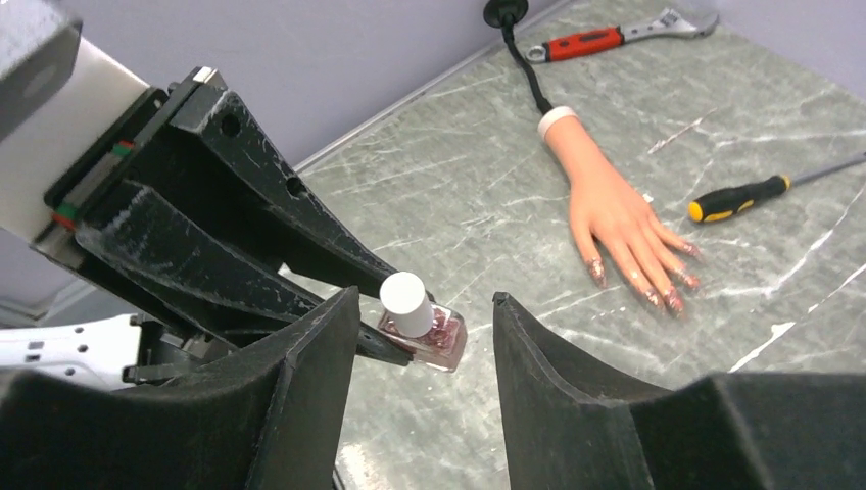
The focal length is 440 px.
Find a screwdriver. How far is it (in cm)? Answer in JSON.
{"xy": [720, 204], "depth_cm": 44.7}
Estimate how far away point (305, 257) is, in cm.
19.1
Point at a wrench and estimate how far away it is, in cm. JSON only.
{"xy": [692, 25], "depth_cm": 59.6}
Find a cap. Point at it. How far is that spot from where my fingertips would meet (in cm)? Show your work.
Where the fingertips would meet: pixel (423, 298), depth: about 14.9 cm
Cap: pixel (404, 298), depth: about 15.3 cm
Ahead = object depth - fingertip depth = 15.3 - 14.9 = 0.4 cm
Right of the fingertips: about -0.7 cm
Down from the fingertips: about 0.0 cm
Distance = sqrt(ahead^2 + right^2 + down^2) = sqrt(0.4^2 + (-0.7)^2 + 0.0^2) = 0.8 cm
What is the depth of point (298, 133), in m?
0.651
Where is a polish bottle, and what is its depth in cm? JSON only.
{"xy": [419, 324], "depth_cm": 16.4}
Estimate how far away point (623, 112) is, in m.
0.562
